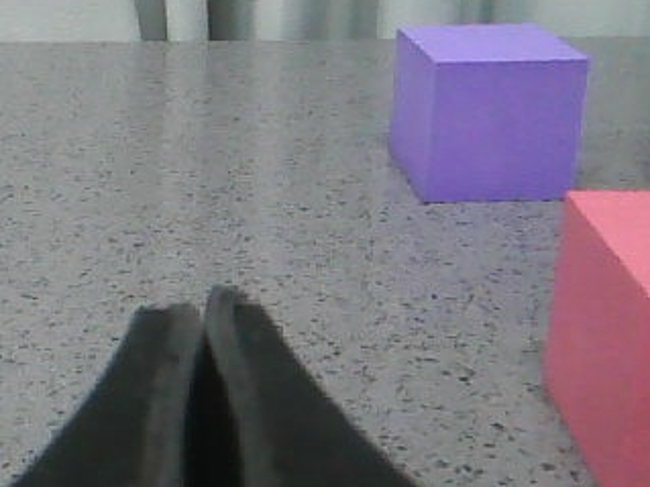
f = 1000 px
Question: Is the purple cube's width under 200 mm? (yes/no)
Answer: Yes.

Question: What's the distance from my viewpoint to the purple cube? (in millimeters)
Answer: 393 mm.

